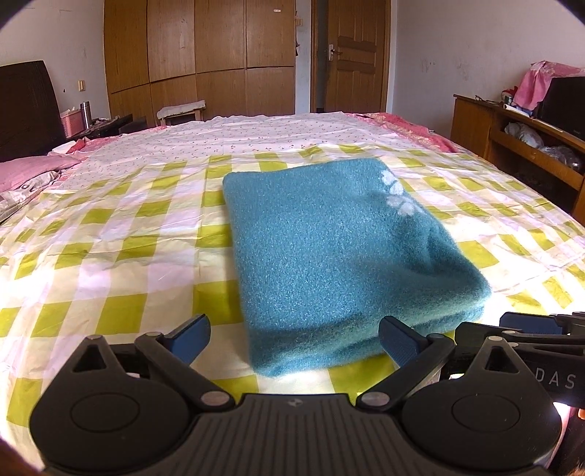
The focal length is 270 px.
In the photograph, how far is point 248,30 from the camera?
1640mm

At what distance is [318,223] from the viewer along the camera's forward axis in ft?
0.814

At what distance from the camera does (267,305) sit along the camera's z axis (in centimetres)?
19.1

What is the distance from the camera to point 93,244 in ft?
1.053

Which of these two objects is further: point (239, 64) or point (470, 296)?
point (239, 64)

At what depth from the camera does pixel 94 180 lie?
0.594 metres

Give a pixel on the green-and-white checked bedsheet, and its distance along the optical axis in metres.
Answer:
(110,264), 0.293 metres

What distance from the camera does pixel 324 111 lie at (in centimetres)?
260.7

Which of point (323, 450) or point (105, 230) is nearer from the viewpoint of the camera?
point (323, 450)

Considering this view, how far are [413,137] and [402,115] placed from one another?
2.187 m

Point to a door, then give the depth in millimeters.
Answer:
[353,55], 2242 millimeters

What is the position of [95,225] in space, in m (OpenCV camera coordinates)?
(-0.325, -0.049, 0.358)

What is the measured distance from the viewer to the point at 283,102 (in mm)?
2130

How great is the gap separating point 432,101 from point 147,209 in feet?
8.803

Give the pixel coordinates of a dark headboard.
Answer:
(26, 110)

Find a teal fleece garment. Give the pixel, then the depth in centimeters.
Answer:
(329,253), 22.1 centimeters

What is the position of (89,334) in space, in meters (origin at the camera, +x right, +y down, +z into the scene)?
(-0.209, 0.080, 0.212)

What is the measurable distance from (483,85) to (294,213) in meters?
2.238

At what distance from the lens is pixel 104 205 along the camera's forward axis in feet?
1.363

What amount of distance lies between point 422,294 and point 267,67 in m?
2.364

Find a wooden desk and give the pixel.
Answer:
(519, 139)

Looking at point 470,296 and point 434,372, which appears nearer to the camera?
point 434,372
